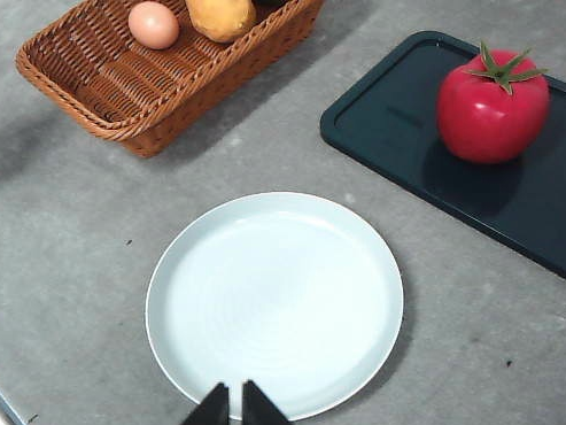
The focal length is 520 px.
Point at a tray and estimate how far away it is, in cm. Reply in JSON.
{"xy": [528, 201], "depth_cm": 38.7}
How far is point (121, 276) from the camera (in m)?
0.43
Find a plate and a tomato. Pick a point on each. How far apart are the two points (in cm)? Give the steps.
Plate: at (276, 292), depth ≈ 39.0 cm
Tomato: at (493, 98), depth ≈ 35.8 cm
Offset in the image plane ≈ 19.9 cm
Depth offset = 39.0 − 35.8 = 3.2 cm
Distance = √(offset in the image plane² + depth offset²) = √(19.9² + 3.2²) = 20.2 cm
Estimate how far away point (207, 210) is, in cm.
44.7
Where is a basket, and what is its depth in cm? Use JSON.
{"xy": [133, 94], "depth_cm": 53.3}
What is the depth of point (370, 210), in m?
0.41
